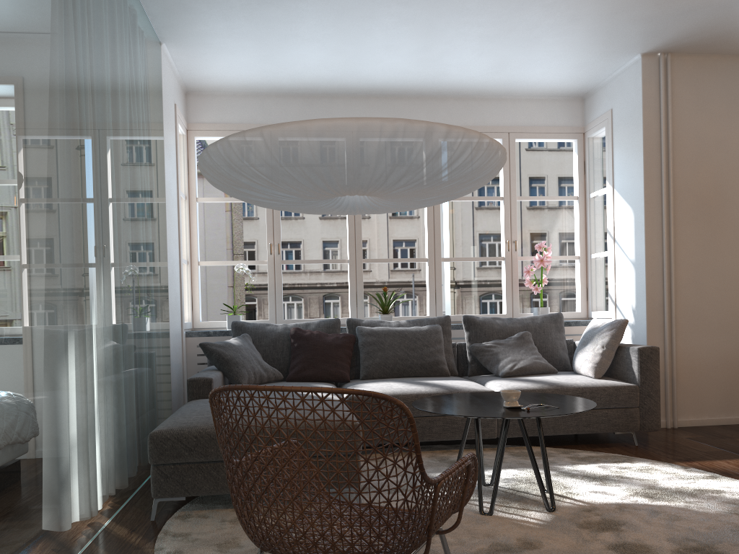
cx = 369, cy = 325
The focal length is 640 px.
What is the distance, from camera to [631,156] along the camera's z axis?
194 inches

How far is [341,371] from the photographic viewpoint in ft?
14.9

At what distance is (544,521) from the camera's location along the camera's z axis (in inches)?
106

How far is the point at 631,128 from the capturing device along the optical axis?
4.91 m

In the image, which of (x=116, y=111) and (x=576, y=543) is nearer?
(x=576, y=543)

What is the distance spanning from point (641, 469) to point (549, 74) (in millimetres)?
3213

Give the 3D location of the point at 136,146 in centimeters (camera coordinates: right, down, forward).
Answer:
(-131, -100, 358)

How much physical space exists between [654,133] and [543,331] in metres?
1.68

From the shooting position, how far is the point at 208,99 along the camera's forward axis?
17.4ft

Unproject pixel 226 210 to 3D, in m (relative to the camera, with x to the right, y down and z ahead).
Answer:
(-13.73, -10.93, 61.16)

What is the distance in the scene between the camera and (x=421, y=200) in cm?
305

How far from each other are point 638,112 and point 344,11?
2.36m

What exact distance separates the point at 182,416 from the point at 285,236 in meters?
59.5

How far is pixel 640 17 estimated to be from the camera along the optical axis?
4.14 meters

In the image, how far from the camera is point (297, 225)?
61221 mm

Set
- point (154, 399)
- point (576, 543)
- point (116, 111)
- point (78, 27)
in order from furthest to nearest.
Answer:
point (154, 399) > point (116, 111) > point (78, 27) > point (576, 543)

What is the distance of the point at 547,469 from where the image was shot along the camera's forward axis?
2.88 metres

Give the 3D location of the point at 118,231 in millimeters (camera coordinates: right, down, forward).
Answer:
(-1244, -465, 3165)

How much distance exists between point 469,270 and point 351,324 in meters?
51.3

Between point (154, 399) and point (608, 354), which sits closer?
point (154, 399)

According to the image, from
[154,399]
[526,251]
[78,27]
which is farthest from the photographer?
[526,251]

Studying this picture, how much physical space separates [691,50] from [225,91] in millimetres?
3610

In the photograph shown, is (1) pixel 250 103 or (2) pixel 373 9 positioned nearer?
(2) pixel 373 9
